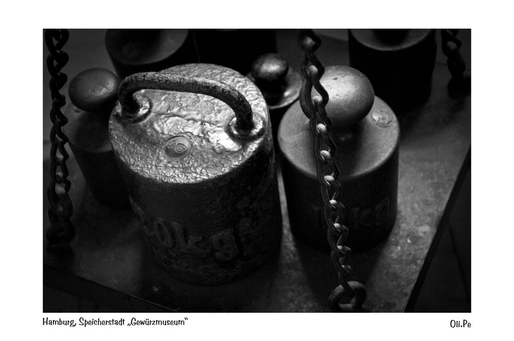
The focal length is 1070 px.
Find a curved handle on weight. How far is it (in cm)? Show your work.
Position in the image: (183, 87)
Edges: (120, 86), (249, 103)
Apparent size = √((249 − 120)² + (103 − 86)²) = 130 px
Physical size ≈ 11.6 cm
Depth = focal length × physical size / apparent size = 1070 × 11.6 / 130 = 95.5 cm
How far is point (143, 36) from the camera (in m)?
1.189
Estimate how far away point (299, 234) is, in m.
1.115
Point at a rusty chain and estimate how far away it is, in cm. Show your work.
Position in the image: (328, 175)
Edges: (306, 29), (349, 310)
Apparent size = √((349 − 306)² + (310 − 29)²) = 284 px
Physical size ≈ 24.5 cm
Depth = focal length × physical size / apparent size = 1070 × 24.5 / 284 = 92.3 cm
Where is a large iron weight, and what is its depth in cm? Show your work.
Position in the image: (199, 170)
Edges: (169, 68), (231, 279)
Apparent size = √((231 − 169)² + (279 − 68)²) = 220 px
Physical size ≈ 20.4 cm
Depth = focal length × physical size / apparent size = 1070 × 20.4 / 220 = 99.2 cm
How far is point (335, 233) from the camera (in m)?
0.939
